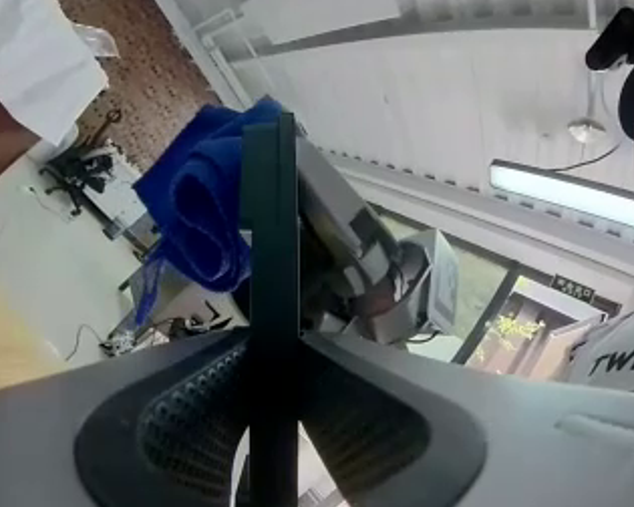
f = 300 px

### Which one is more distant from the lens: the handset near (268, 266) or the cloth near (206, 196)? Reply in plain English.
The farther one is the cloth.

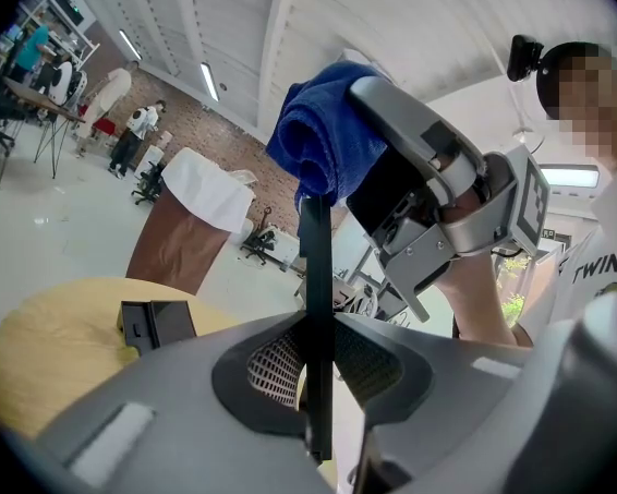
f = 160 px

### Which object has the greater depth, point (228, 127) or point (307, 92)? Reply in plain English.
It's point (228, 127).

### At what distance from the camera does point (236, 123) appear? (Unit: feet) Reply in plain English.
Depth: 10.9 feet.

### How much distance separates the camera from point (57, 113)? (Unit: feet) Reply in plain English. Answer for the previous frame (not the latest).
Around 1.7 feet.

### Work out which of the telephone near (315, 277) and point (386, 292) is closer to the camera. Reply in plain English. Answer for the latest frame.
The telephone near (315, 277) is closer to the camera.

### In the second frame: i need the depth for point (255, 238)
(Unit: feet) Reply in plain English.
I'd estimate 11.3 feet.

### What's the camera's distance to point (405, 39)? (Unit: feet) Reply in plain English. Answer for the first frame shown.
5.6 feet, roughly.

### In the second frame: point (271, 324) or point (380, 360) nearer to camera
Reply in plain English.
That's point (380, 360).

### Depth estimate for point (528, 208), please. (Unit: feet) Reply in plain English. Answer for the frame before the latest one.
The camera is 7.7 feet from point (528, 208).

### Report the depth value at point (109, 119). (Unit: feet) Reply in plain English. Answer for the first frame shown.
It's about 9.0 feet away.

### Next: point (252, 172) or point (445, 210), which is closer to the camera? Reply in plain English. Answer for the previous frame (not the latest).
That's point (252, 172).

